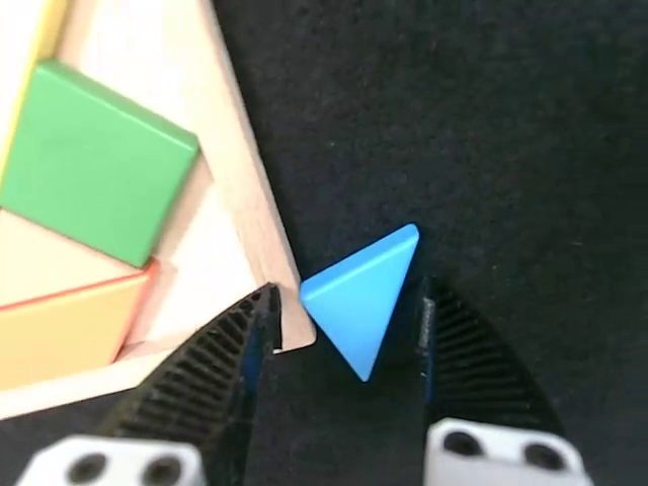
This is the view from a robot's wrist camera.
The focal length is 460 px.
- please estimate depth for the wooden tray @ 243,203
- Approximately 0.117 meters
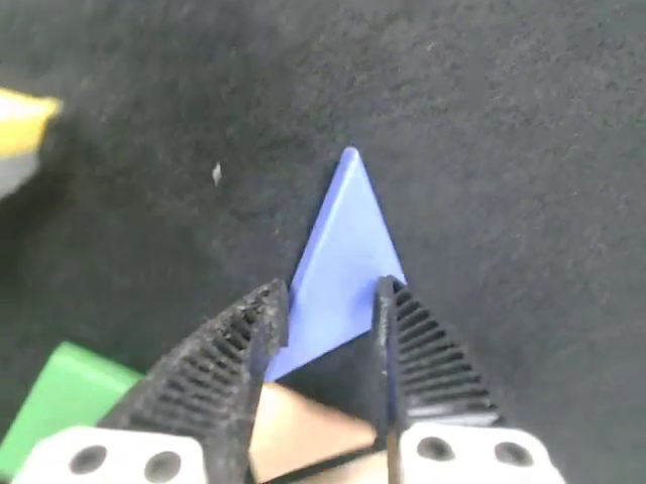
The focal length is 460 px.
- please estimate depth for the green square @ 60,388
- Approximately 0.112 meters
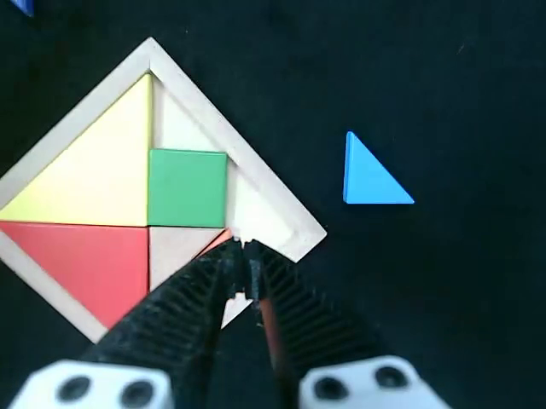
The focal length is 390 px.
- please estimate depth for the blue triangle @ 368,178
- Approximately 0.186 meters
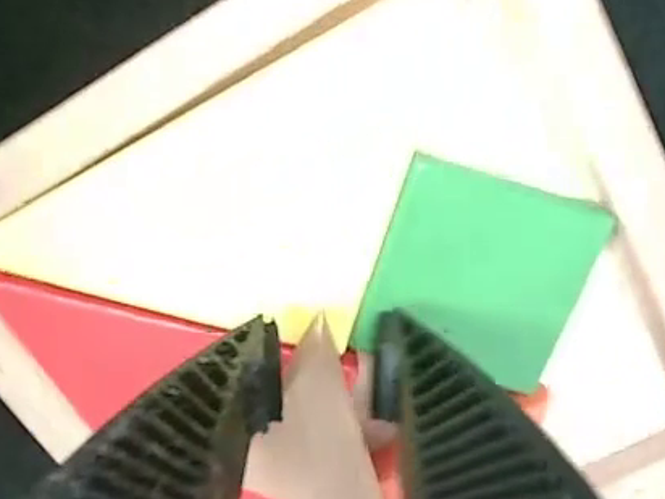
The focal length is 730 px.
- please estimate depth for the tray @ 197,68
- Approximately 0.120 meters
